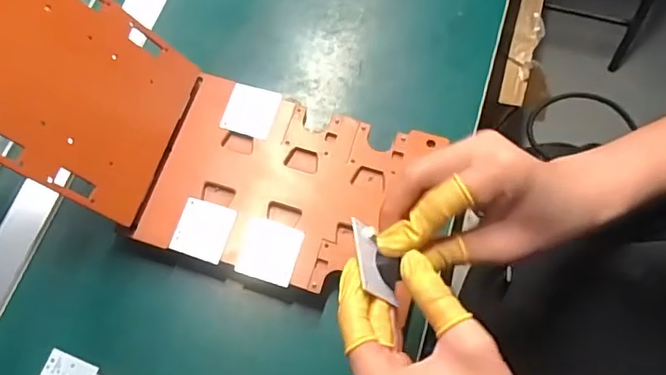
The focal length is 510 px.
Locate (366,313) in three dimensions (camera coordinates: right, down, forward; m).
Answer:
(0.017, 0.068, 0.280)

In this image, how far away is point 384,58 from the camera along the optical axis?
533 millimetres

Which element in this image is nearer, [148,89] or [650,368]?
[650,368]

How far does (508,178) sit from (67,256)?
383 millimetres

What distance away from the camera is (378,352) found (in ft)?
0.874

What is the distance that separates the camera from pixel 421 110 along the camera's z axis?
52.4cm

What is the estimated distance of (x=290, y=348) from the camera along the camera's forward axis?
1.403 ft

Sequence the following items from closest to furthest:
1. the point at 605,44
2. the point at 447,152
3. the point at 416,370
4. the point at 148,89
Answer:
the point at 416,370 → the point at 447,152 → the point at 148,89 → the point at 605,44

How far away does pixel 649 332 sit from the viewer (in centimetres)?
32.3

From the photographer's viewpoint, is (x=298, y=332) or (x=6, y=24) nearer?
(x=6, y=24)

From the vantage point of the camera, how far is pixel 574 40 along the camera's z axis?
1389 millimetres

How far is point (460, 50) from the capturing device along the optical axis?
544 mm

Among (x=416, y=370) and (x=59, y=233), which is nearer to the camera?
(x=416, y=370)

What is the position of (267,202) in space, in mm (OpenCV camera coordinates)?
(-57, 13, 434)

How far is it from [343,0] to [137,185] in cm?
30.2

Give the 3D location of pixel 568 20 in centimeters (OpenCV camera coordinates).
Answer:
(57.6, -41.6, 136.9)

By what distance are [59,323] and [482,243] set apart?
0.362 m

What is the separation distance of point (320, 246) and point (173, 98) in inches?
7.20

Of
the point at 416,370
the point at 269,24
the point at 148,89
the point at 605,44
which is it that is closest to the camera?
the point at 416,370

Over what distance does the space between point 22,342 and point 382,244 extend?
33.8 cm

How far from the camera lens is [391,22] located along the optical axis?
21.67 inches

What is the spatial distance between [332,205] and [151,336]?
0.631ft

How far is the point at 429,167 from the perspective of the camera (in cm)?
30.0
